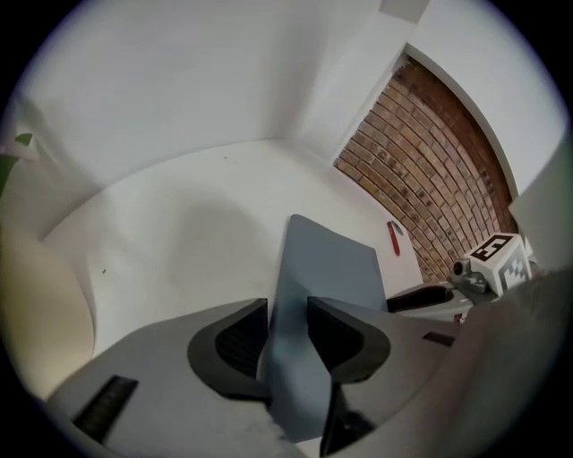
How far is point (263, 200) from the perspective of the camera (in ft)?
0.576

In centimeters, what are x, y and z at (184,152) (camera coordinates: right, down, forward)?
(-16.4, -12.3, 16.7)

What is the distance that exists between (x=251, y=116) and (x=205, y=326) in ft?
1.196

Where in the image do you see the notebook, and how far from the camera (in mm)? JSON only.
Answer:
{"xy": [327, 267], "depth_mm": 134}

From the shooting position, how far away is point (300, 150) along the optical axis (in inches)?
15.81

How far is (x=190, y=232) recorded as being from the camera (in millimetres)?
108

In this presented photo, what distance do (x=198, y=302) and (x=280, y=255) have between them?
8.5 centimetres

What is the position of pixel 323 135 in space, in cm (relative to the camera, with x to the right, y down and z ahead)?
(15.5, -41.1, 50.9)

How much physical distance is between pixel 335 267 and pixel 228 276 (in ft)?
0.346

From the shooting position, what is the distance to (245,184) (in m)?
0.180

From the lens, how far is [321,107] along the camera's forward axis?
0.441 meters

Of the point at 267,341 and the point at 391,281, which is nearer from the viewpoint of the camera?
the point at 267,341

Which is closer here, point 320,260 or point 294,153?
point 320,260

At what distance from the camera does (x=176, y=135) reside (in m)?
0.146

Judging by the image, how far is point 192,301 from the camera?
7.9 cm

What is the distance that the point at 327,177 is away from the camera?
345mm

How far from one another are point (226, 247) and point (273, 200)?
9.5 centimetres

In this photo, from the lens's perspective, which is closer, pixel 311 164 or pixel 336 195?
pixel 336 195
